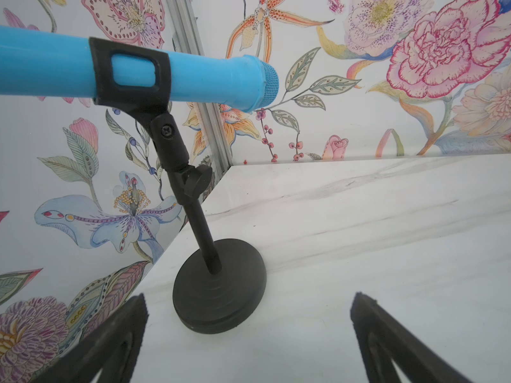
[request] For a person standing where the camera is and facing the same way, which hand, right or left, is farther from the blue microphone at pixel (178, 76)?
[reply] Right.
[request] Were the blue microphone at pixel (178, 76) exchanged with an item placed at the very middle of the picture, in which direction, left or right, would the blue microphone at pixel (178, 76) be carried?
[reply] Right.
